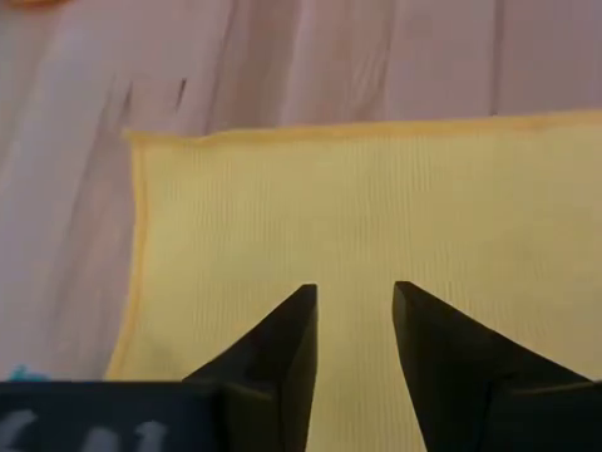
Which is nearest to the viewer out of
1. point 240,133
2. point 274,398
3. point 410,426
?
point 274,398

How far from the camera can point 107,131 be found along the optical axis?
187 millimetres

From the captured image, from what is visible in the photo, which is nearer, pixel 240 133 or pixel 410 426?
pixel 410 426

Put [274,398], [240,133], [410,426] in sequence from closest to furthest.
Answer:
[274,398] → [410,426] → [240,133]

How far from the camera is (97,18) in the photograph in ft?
0.68

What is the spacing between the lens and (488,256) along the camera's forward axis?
14.3 centimetres

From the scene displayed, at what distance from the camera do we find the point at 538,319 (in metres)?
0.14

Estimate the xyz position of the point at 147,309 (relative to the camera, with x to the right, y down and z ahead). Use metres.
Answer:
(-0.060, 0.032, 0.159)

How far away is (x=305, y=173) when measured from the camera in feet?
0.54

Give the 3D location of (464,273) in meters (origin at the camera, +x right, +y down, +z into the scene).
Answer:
(0.059, 0.017, 0.144)

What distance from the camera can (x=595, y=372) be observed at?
128 mm

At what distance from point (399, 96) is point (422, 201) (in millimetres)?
47

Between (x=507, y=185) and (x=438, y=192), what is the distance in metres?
0.03

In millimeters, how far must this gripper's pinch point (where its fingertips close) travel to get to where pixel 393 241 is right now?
49

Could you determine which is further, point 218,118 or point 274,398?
point 218,118

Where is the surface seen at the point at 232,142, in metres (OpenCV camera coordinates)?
(-0.029, -0.035, 0.174)

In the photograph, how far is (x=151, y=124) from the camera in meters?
0.18

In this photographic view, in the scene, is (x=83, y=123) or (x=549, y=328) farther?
(x=83, y=123)

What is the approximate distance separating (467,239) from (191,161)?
0.380 feet

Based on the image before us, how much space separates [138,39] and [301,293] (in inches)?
6.53

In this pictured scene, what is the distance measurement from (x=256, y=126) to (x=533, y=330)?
132 millimetres

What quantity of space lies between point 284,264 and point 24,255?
11.3 centimetres

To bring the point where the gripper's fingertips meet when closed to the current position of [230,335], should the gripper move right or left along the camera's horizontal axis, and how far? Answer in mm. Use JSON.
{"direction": "left", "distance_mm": 40}

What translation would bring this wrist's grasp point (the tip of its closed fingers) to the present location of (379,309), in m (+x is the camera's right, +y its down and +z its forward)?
(0.014, 0.010, 0.036)

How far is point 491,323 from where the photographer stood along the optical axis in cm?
13.7

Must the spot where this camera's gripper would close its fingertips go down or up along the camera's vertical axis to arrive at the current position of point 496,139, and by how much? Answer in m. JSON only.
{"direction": "up", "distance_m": 0.054}

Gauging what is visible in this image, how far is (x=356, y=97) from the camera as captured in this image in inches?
6.70
